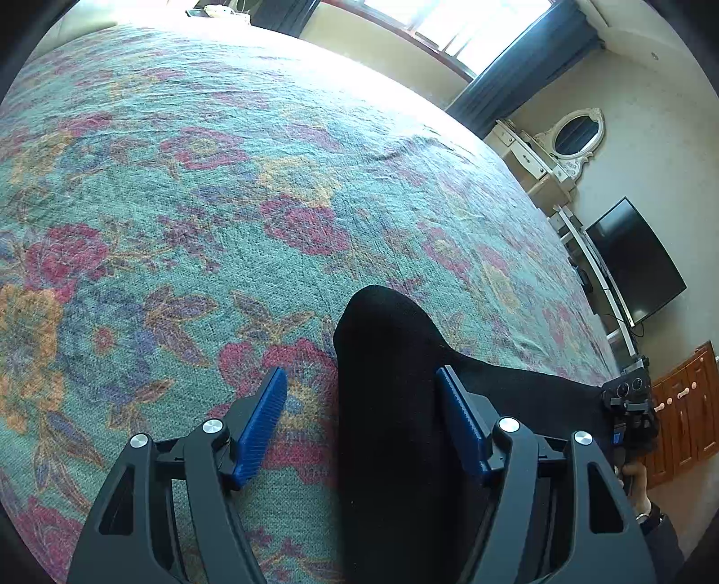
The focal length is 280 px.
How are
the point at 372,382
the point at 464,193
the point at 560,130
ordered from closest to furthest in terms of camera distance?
the point at 372,382, the point at 464,193, the point at 560,130

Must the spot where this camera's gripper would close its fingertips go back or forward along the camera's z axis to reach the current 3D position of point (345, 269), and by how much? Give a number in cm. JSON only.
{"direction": "forward", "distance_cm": 5.7}

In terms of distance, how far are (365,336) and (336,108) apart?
400 mm

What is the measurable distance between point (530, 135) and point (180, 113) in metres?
3.17

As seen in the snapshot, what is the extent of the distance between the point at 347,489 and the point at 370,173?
11.60 inches

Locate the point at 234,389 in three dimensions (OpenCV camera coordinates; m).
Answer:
(-0.056, 0.039, 0.111)

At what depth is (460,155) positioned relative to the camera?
0.61m

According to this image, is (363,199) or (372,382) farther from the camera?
(363,199)

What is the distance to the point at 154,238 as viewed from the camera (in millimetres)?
122

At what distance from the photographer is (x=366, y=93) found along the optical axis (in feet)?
1.73

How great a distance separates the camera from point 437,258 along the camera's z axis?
0.26 meters

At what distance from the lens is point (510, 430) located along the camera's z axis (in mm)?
70

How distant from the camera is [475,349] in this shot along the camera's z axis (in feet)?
0.71

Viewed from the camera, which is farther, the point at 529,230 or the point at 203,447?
the point at 529,230

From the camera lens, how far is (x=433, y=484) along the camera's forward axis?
0.10 m

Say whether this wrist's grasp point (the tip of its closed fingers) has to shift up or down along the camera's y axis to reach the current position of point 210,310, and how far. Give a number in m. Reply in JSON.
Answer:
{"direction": "up", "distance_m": 0.031}

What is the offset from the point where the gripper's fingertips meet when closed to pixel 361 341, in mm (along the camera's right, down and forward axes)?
(1, -16, 2)

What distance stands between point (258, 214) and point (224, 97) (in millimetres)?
223

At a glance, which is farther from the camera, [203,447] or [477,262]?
[477,262]

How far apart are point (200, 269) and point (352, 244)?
112 mm

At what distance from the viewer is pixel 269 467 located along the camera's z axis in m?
0.10

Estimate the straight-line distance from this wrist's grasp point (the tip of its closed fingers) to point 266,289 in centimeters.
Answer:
6.8

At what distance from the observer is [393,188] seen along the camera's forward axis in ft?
0.97

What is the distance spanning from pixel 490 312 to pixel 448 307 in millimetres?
69

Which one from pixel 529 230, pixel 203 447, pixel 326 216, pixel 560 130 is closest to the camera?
pixel 203 447

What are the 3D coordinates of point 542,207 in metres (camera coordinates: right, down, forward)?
(1.517, -0.785, 1.834)

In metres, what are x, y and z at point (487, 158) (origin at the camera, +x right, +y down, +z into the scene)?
(0.502, -0.562, 0.892)
